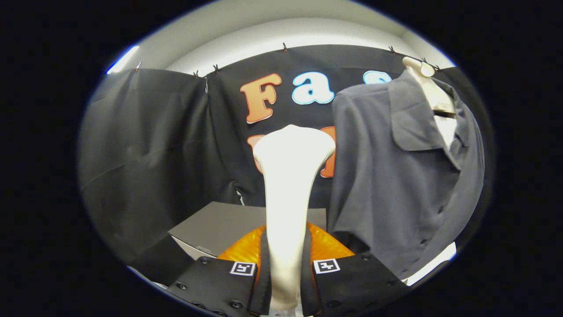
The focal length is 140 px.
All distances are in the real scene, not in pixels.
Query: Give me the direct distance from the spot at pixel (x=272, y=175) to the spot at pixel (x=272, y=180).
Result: 0.2 inches
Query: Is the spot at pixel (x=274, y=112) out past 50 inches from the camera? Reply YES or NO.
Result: NO
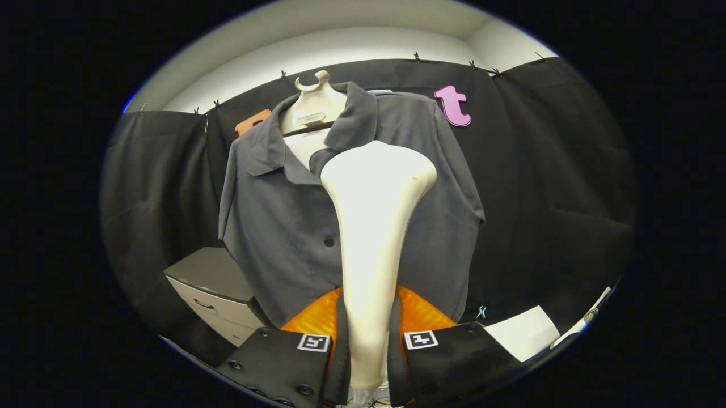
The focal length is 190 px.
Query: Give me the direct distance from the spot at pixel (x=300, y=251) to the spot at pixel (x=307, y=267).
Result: 1.4 inches
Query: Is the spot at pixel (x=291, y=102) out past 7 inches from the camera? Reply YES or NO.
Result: YES
